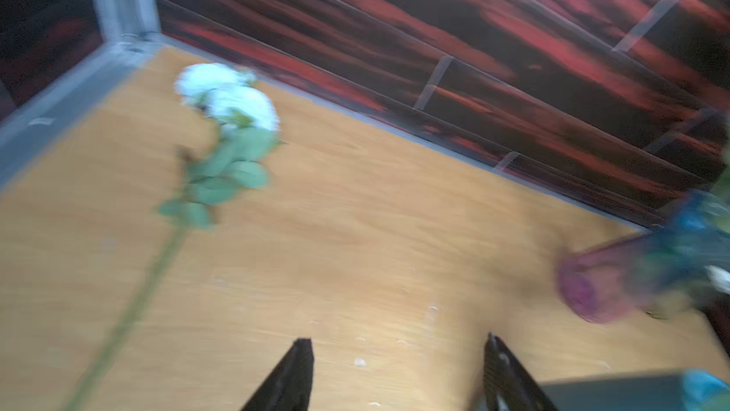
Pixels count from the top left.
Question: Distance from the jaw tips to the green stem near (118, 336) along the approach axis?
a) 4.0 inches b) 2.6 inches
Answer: a

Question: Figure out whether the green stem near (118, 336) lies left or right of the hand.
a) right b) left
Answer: b

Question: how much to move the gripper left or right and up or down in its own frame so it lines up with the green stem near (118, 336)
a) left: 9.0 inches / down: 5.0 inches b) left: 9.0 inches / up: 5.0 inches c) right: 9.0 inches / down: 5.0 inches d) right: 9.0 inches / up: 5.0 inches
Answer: a

